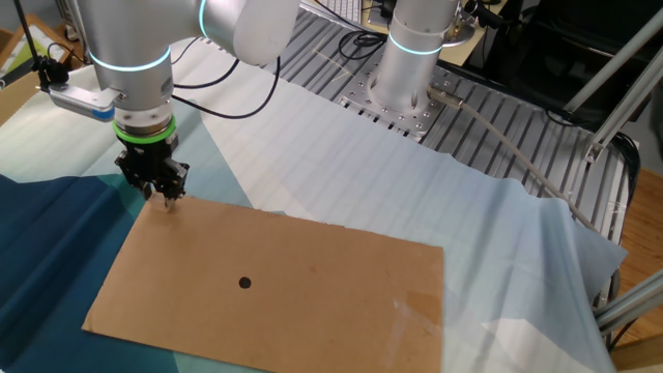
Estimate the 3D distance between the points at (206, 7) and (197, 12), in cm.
1.5
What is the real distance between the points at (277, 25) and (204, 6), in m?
0.092
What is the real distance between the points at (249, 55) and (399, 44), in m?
0.521
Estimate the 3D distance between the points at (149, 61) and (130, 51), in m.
0.030
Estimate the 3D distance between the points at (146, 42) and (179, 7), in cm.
6.0
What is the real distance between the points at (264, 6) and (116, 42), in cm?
18.4
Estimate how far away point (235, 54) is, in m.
0.600
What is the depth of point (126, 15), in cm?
54.4
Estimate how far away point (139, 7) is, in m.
0.545
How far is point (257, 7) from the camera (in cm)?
56.0
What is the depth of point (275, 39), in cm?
60.2
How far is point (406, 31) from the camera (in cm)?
99.0
